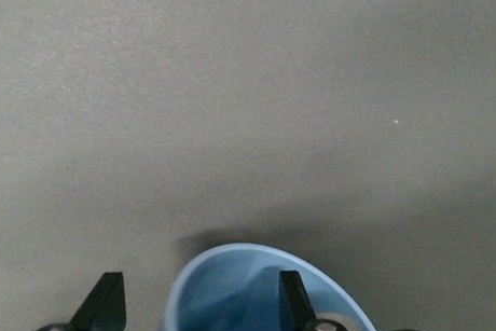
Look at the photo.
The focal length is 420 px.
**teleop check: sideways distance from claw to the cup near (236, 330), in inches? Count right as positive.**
+0.5

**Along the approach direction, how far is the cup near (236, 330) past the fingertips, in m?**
0.008

